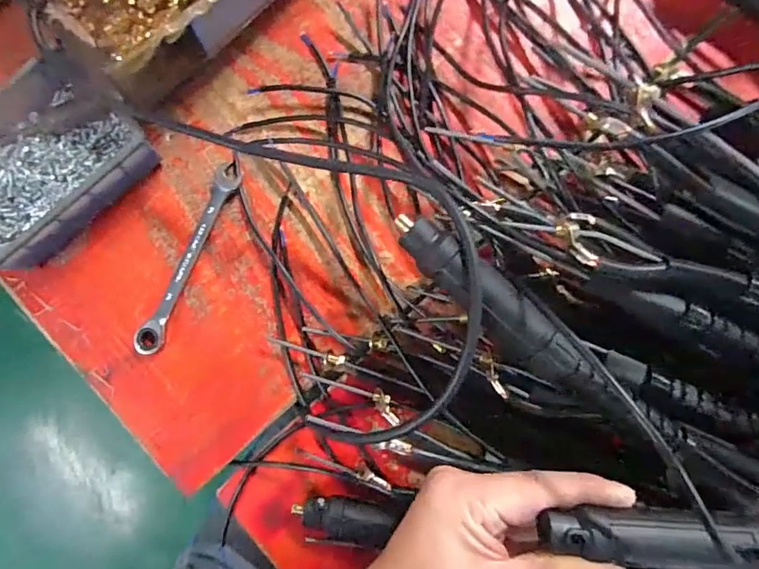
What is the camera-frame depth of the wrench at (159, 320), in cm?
35.7
